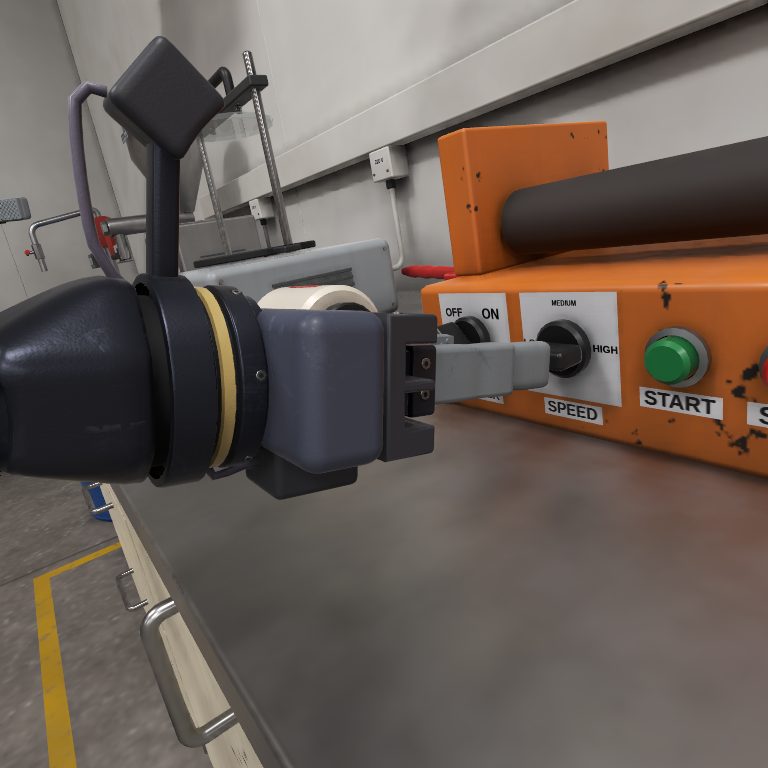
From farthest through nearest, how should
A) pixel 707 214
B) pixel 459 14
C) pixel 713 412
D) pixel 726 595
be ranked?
1. pixel 459 14
2. pixel 707 214
3. pixel 713 412
4. pixel 726 595

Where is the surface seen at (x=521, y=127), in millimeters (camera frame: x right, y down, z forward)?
(106, -198, 402)

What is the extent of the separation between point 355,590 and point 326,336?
12.4 cm

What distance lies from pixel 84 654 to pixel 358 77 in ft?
5.523

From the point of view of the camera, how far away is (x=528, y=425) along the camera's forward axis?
1.146ft

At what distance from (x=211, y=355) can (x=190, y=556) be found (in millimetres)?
158

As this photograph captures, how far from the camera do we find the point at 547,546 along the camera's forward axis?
0.732 ft

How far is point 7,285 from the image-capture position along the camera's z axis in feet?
10.157

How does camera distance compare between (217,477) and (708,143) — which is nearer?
(217,477)

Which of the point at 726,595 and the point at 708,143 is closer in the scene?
the point at 726,595

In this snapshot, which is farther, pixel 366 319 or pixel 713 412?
pixel 713 412

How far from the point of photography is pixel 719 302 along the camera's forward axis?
23.2cm

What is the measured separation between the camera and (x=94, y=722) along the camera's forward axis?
1.250 m

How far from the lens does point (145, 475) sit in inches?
6.03

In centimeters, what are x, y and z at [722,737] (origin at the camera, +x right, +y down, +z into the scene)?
(8.8, 9.2, 13.6)

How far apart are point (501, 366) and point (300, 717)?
14.2 centimetres

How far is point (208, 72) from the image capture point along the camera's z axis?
5.596 feet

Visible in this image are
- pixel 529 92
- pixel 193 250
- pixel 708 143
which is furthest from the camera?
pixel 193 250

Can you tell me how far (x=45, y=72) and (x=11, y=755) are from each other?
347.1 cm

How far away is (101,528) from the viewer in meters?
2.226

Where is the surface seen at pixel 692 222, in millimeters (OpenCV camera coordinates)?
(173, -91, 292)

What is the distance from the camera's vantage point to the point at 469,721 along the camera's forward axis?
15.2cm

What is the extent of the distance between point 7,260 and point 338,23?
289.8cm
